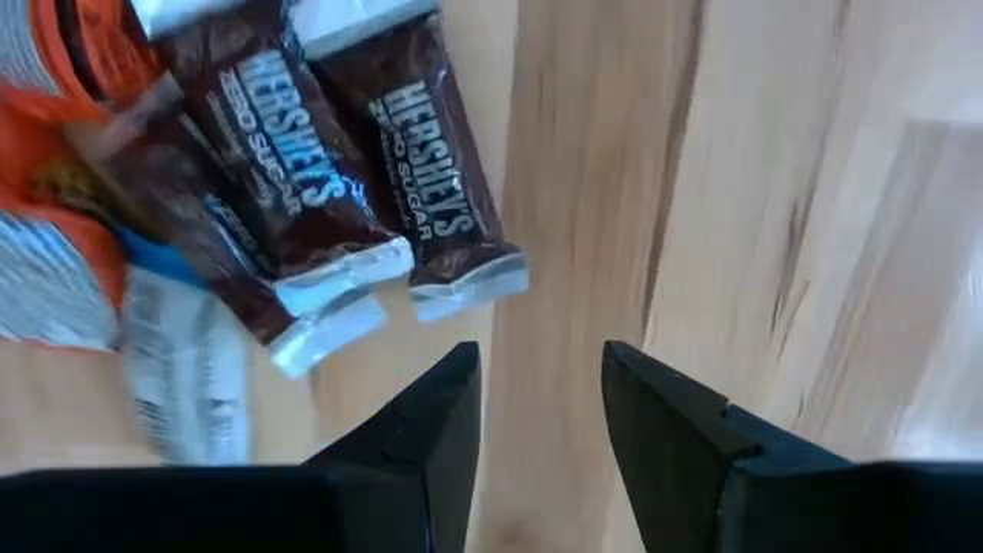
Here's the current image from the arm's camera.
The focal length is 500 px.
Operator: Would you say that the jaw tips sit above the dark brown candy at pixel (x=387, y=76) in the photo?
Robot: No.
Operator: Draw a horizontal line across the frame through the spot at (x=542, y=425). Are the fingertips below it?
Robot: No.
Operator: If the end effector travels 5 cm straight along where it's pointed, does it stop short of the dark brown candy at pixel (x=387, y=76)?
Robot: no
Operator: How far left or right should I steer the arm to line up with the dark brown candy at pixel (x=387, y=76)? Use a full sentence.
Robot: The off-center distance of the dark brown candy at pixel (x=387, y=76) from the gripper centerline is 3.5 cm left.
